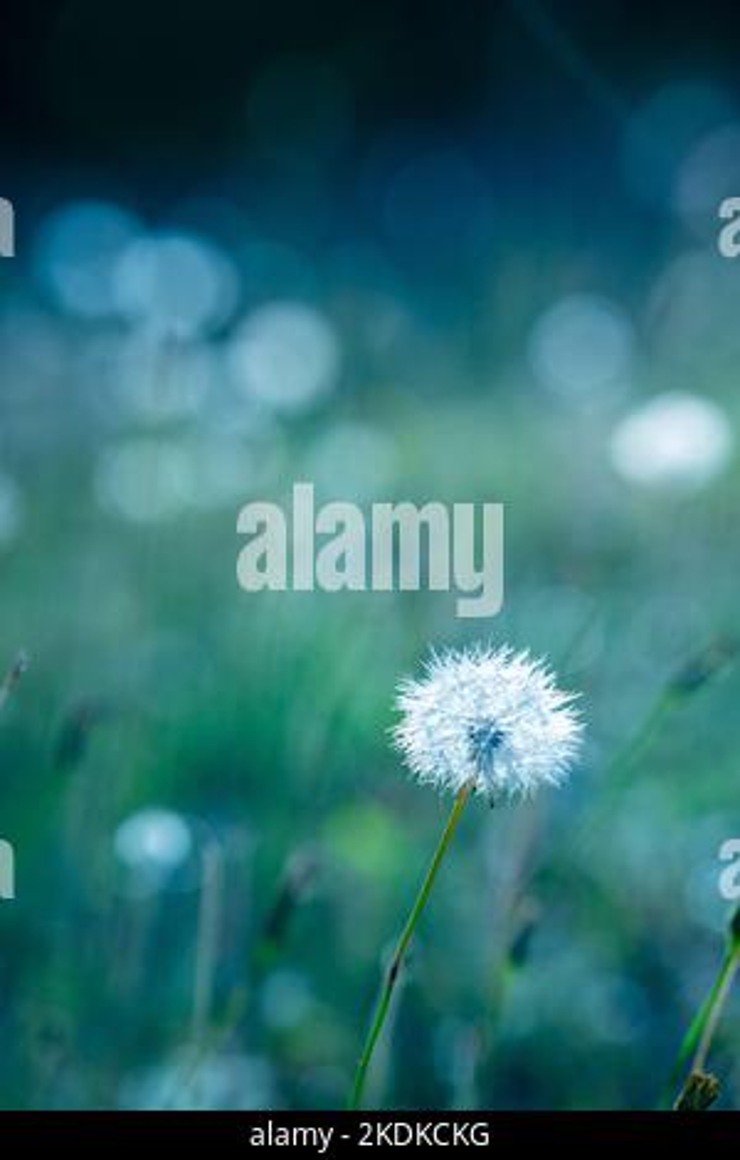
camera range to the dandelion seed @ x=469, y=756:
41.1 centimeters
breadth of the plant stalk @ x=405, y=946:
0.2 centimeters
the plant stalk @ x=405, y=946 distance to camera:
39.6 centimeters
